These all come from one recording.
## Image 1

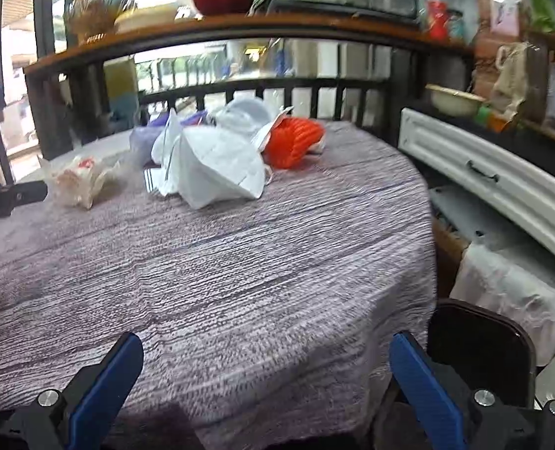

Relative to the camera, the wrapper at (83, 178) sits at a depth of 31.3 centimeters.
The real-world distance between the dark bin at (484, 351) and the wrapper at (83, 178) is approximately 63.8 centimeters.
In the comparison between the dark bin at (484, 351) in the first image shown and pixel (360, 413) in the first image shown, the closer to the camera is pixel (360, 413) in the first image shown.
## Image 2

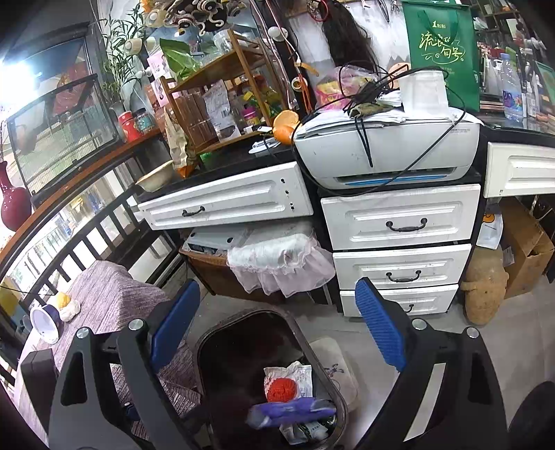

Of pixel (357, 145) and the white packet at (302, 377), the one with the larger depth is the white packet at (302, 377).
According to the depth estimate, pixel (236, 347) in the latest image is 40.9 centimeters from the camera.
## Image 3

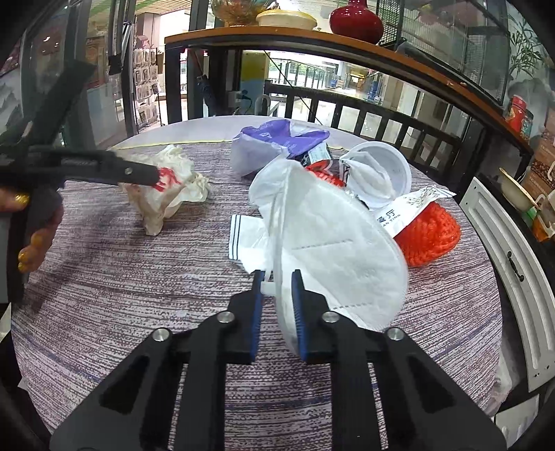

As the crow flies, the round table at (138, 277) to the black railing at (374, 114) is 130.9 centimeters.
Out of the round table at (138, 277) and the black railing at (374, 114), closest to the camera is the round table.
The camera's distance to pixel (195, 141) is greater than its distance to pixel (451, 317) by 24.0 centimeters.
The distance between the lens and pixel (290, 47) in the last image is 65.1 centimeters.
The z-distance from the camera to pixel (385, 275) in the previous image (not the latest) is 57.5 centimeters.
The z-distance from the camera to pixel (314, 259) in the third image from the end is 23.7 centimeters.
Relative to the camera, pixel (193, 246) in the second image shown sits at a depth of 95.7 centimeters.
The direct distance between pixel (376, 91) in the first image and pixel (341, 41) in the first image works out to 52.0 centimeters.
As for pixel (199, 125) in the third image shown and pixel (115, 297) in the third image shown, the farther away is pixel (199, 125) in the third image shown.
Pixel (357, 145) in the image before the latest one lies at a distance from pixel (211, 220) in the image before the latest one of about 51.6 centimeters.
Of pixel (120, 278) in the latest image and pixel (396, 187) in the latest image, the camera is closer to pixel (120, 278) in the latest image.
